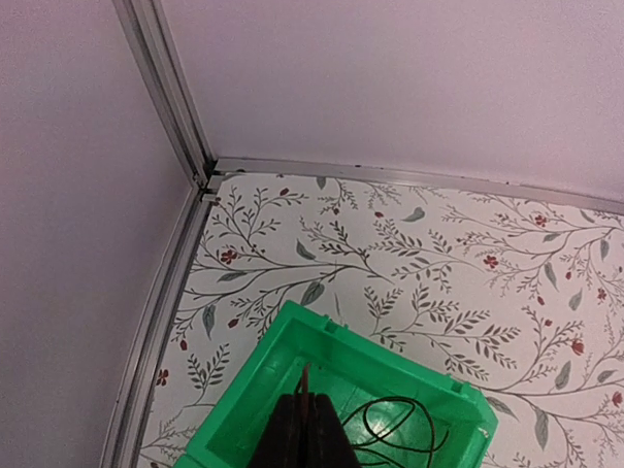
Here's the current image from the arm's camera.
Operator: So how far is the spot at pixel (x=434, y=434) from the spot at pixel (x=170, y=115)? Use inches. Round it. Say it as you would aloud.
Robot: sixteen inches
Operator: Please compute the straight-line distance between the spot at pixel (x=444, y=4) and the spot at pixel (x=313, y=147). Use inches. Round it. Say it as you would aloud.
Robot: nine inches
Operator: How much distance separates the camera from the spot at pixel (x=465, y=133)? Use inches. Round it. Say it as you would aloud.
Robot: thirteen inches
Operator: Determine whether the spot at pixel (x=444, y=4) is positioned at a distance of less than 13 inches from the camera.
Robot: yes
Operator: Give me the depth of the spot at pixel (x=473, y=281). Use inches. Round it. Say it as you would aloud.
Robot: twelve inches
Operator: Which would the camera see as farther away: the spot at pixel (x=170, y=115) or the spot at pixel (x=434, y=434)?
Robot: the spot at pixel (x=170, y=115)
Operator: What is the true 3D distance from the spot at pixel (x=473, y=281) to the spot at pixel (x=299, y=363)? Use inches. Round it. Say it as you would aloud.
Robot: seven inches
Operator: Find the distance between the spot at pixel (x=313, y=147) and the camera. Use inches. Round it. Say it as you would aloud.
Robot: sixteen inches
